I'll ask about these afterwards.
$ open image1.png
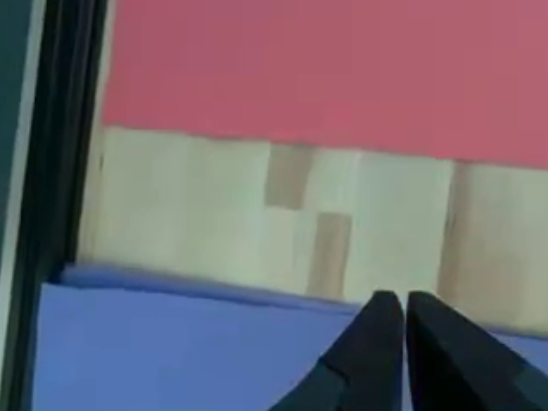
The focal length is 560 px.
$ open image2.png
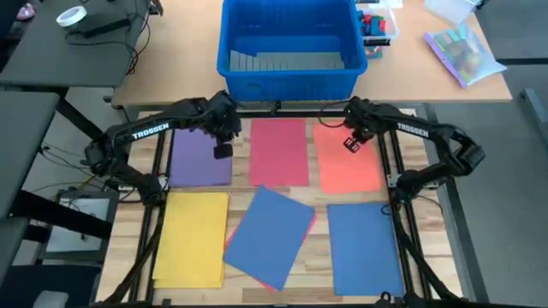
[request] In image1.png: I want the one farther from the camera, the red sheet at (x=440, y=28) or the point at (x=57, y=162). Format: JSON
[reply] {"result": "point at (x=57, y=162)"}
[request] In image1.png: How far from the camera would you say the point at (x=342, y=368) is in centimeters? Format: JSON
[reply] {"result_cm": 7}
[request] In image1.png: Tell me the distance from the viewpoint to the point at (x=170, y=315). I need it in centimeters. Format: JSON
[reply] {"result_cm": 28}
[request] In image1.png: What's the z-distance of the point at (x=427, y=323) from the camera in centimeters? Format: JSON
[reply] {"result_cm": 8}
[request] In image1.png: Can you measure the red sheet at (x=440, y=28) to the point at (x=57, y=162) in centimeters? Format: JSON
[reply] {"result_cm": 20}
